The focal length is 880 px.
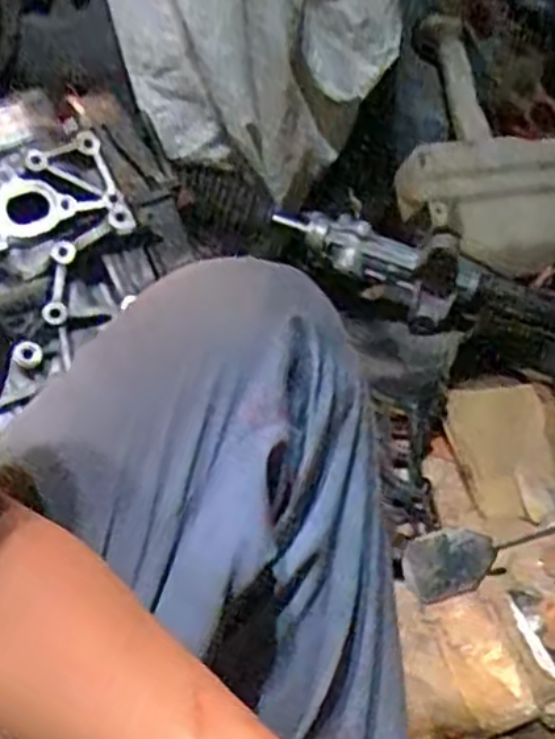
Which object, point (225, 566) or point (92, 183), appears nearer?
point (225, 566)

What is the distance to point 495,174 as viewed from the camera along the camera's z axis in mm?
1098

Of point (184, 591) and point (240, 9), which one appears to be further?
point (240, 9)

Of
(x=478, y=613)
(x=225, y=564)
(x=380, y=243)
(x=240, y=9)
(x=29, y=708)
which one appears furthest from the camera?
(x=380, y=243)

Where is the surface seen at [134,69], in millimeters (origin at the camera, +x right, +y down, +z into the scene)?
(-158, -330, 1044)

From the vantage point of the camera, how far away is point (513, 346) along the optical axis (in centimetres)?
111.3

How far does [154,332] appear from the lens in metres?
0.450

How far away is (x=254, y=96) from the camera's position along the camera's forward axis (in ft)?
3.525

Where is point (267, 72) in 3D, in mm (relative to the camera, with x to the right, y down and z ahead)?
(-9, -336, 1067)

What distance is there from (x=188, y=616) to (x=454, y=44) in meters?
0.938

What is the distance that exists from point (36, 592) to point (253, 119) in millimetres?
819

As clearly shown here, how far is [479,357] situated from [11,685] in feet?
2.791

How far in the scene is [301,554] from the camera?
0.461 m

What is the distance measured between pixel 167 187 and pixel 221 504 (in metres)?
0.548

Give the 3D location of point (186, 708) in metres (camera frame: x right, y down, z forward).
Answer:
(-0.038, 0.140, 0.352)

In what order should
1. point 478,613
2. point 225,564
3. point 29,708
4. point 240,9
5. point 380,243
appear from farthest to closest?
point 380,243
point 240,9
point 478,613
point 225,564
point 29,708

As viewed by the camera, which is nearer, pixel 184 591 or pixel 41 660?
pixel 41 660

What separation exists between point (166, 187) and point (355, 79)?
0.343m

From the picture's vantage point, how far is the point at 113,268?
0.874 metres

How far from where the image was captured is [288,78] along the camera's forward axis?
109.3 centimetres

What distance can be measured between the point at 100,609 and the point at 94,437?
10.1cm

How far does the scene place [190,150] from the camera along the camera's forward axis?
3.523 feet

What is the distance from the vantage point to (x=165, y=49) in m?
1.025
